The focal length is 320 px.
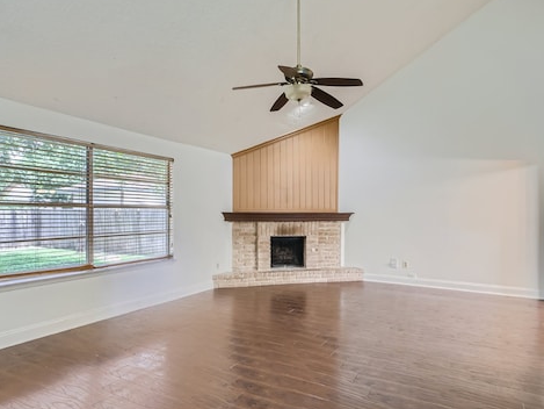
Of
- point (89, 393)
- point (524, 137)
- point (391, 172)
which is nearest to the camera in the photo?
point (89, 393)

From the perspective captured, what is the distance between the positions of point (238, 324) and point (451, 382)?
214 centimetres

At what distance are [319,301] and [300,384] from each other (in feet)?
7.50

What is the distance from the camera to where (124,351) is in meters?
2.92

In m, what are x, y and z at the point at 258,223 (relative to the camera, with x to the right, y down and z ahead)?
(-0.25, 0.35, 5.79)

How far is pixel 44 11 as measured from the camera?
2.25 m

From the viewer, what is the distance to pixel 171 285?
4674 mm

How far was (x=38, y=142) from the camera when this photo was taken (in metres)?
3.28

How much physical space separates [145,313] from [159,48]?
119 inches

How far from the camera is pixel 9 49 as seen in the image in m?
2.48

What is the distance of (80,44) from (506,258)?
5.79 metres

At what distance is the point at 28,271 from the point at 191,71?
255 cm

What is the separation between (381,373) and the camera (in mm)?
2481

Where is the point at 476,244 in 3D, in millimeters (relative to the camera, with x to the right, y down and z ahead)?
(3156, 626, 4978)

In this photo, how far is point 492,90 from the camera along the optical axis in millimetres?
4840

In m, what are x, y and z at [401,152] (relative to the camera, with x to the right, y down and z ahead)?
(2.24, -0.88, 5.61)

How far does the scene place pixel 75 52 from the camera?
8.78 ft

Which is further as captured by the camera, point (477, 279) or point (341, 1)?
point (477, 279)

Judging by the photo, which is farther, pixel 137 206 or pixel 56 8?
pixel 137 206

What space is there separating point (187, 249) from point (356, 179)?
3271 mm

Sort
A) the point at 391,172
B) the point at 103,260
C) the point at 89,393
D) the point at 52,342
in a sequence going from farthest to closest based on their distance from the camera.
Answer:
the point at 391,172
the point at 103,260
the point at 52,342
the point at 89,393

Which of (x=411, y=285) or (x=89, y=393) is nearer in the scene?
(x=89, y=393)

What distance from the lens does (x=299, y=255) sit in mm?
6276
